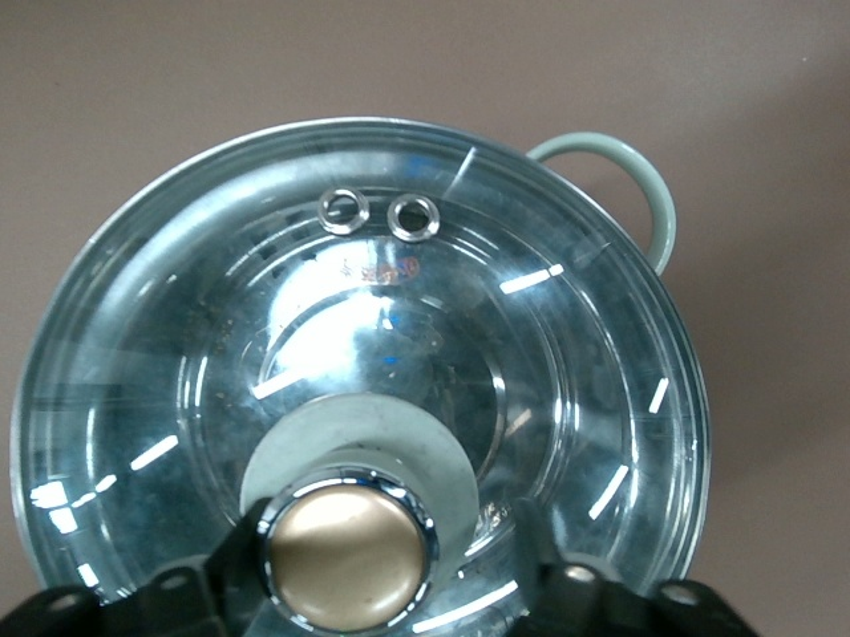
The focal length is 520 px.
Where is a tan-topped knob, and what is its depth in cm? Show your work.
Pixel: (349, 556)
Edges: (291, 507), (402, 610)
Size in the image = sqrt((402 - 291)^2 + (610 - 507)^2) = 151 px
Physical size: about 3.7 cm
Distance = focal length * physical size / size in the image = 520 * 3.7 / 151 = 12.7 cm
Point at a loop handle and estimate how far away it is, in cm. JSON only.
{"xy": [639, 175], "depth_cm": 22.5}
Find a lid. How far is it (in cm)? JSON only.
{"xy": [399, 305], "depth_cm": 19.5}
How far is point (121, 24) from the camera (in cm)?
29.3
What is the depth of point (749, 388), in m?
0.323
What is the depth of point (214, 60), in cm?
29.7
